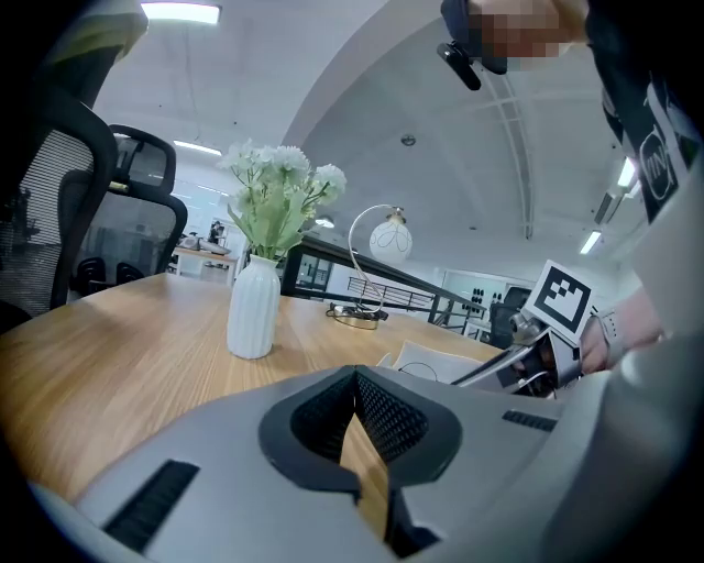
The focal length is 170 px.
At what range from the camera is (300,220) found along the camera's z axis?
0.181m

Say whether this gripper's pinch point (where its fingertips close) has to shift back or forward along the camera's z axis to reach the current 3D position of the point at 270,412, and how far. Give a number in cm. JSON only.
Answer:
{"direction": "back", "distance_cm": 5.7}

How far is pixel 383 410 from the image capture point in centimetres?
7.1

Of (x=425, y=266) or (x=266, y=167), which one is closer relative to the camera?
(x=266, y=167)

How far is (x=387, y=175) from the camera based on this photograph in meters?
3.250

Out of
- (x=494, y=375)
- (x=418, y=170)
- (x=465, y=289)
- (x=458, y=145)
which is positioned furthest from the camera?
(x=465, y=289)

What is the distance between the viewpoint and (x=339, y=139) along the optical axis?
8.276 ft

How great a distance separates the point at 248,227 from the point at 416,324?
28.97 inches

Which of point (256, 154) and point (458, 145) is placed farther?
point (458, 145)

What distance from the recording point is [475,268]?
478.4 cm

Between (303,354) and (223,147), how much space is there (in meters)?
5.358

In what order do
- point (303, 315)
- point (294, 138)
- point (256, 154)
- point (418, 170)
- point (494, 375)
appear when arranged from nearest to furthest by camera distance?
point (494, 375)
point (256, 154)
point (303, 315)
point (294, 138)
point (418, 170)

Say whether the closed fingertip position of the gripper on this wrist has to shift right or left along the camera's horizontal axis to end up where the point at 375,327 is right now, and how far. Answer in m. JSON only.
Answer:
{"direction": "right", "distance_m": 0.066}

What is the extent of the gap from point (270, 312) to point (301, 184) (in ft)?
0.563

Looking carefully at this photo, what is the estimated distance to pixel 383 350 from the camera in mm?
333

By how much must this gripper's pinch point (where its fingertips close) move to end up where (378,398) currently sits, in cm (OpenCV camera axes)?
(0.6, 0.7, -3.5)

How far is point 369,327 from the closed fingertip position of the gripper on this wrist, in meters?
0.371

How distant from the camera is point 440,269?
5.620 meters

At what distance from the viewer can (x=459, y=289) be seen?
5.450 m

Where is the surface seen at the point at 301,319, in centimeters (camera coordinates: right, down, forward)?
(-12.3, 9.5, 40.1)

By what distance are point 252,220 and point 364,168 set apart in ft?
12.748

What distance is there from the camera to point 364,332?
1.403 feet

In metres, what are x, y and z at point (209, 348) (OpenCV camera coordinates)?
(-0.180, 0.085, 0.165)

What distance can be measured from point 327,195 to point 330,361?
9.60 inches

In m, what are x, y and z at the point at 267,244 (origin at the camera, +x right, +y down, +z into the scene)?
(-0.099, -0.044, 0.182)

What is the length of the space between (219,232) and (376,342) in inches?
200.19

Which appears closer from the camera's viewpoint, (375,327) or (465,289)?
(375,327)
